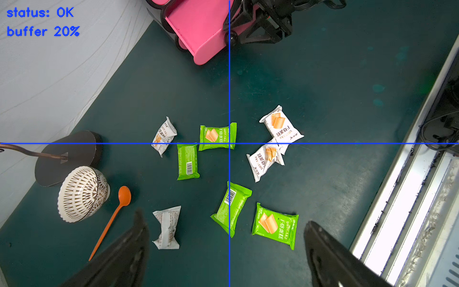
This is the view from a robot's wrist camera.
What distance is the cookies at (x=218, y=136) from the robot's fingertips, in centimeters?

25.3 cm.

